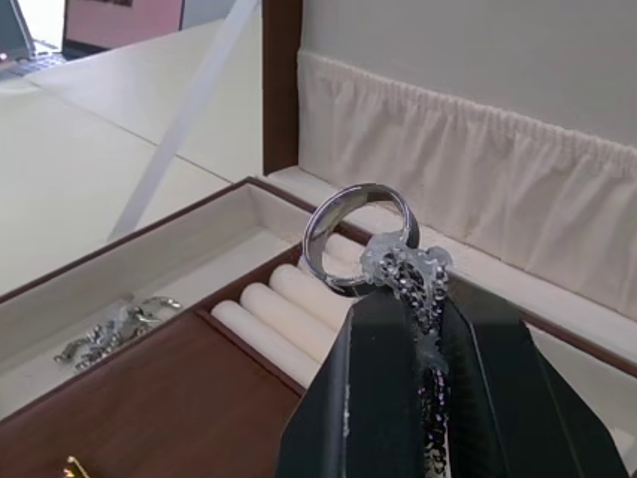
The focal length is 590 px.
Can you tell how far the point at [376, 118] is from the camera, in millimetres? about 255 millimetres
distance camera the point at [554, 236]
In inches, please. about 8.0 inches
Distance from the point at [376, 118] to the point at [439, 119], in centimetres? about 3.4 centimetres
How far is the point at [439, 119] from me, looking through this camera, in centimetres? about 22.9 centimetres
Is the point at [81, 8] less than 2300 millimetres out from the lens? yes
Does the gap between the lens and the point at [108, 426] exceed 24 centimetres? no
